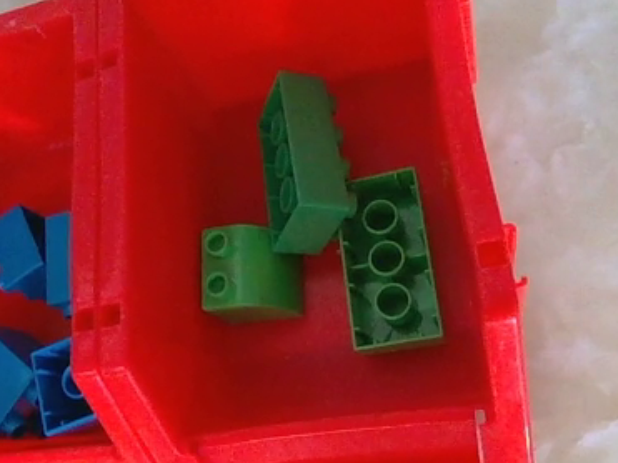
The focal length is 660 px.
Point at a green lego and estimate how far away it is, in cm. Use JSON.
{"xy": [388, 270], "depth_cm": 24.2}
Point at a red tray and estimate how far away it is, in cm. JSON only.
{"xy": [107, 102], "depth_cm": 21.6}
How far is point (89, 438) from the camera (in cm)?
23.7
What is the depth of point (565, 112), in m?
0.255
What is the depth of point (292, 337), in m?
0.261
